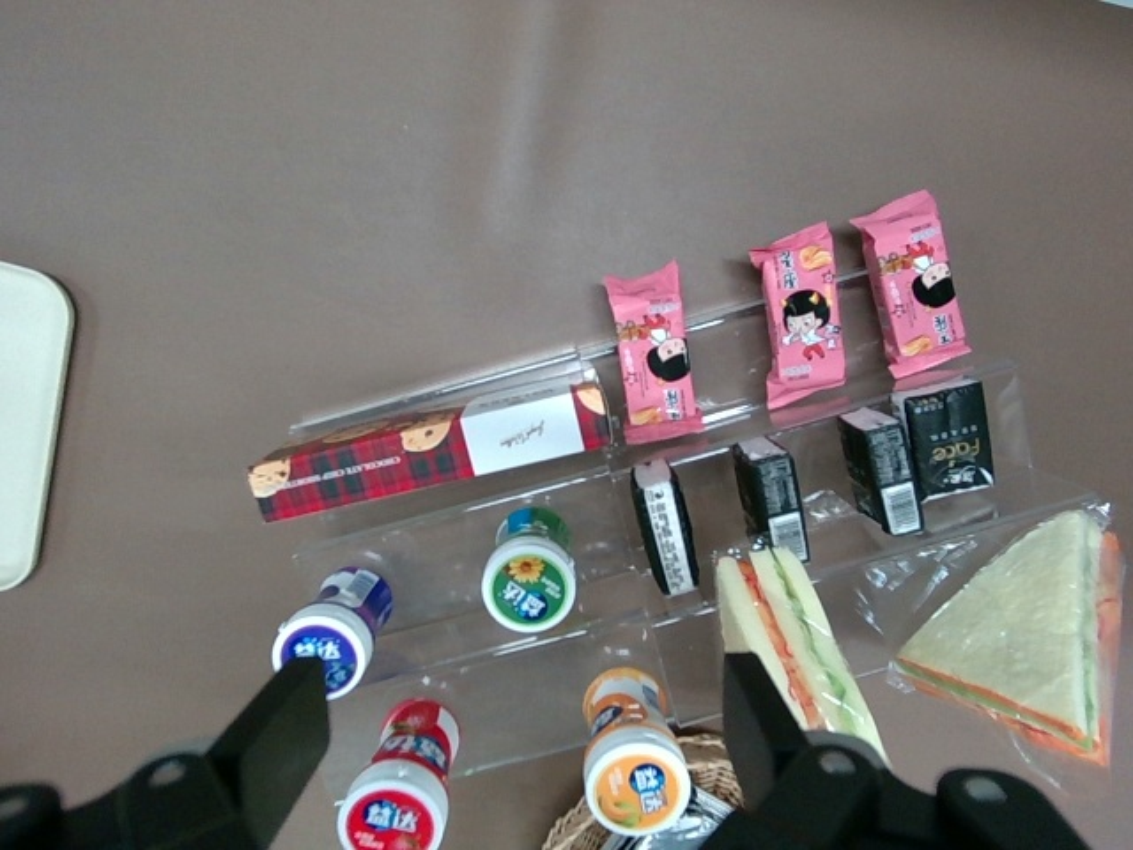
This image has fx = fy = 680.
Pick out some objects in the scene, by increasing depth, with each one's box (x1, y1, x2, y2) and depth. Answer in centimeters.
- white-capped bottle: [338, 699, 460, 850]; 35.1 cm
- white-capped bottle: [584, 668, 692, 836]; 35.1 cm
- wrapped triangle sandwich: [896, 510, 1122, 763]; 36.3 cm
- wrapped triangle sandwich: [717, 547, 885, 758]; 39.0 cm
- small black box: [837, 407, 924, 535]; 41.5 cm
- small black box: [630, 459, 699, 595]; 41.8 cm
- small black box: [731, 437, 809, 563]; 41.8 cm
- small black box: [892, 379, 995, 501]; 44.0 cm
- red plaid cookie box: [248, 381, 611, 521]; 44.5 cm
- pink snack packet: [852, 189, 970, 379]; 47.4 cm
- pink snack packet: [749, 221, 846, 409]; 47.5 cm
- pink snack packet: [604, 260, 703, 444]; 47.8 cm
- white plastic tray: [0, 262, 73, 590]; 53.0 cm
- wicker basket: [542, 733, 742, 850]; 55.0 cm

